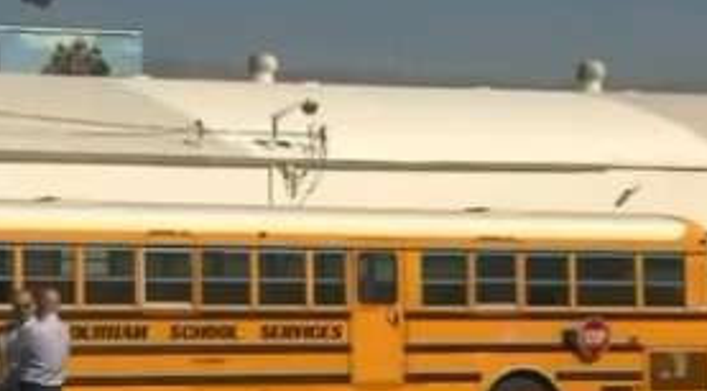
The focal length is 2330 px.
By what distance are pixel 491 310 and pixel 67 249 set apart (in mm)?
4932

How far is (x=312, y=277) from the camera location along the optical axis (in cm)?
2491

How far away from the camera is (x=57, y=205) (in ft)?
78.1

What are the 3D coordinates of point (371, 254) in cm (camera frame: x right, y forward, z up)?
(19, 2523, -63)

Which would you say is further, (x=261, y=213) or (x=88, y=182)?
(x=88, y=182)

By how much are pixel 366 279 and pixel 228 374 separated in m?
1.95

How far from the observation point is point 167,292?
2416 cm

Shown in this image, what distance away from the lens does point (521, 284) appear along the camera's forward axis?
1017 inches

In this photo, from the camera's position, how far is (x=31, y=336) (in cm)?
1810

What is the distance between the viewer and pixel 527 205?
140 feet

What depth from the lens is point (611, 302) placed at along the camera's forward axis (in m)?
26.3

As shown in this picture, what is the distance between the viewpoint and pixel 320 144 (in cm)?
4338

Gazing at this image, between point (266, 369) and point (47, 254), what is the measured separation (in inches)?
107

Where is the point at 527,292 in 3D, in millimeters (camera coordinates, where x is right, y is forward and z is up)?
(1909, 25868, -1070)

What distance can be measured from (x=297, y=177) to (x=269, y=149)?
282 cm

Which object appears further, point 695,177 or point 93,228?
point 695,177

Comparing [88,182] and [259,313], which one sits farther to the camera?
[88,182]

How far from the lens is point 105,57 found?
70.4 m

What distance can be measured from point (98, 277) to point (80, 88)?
25446mm

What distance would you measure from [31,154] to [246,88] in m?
11.4

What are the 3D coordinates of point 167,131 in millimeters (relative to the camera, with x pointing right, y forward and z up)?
(-3520, 44087, 1210)
